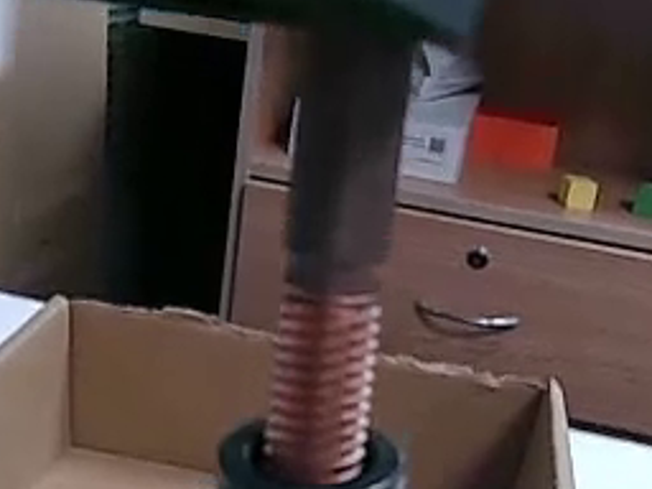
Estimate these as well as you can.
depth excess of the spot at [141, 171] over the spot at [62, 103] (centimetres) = 23
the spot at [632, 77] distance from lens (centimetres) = 124
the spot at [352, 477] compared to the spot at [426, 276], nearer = spot at [352, 477]
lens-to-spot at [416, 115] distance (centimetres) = 112
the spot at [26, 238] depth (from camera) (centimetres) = 121
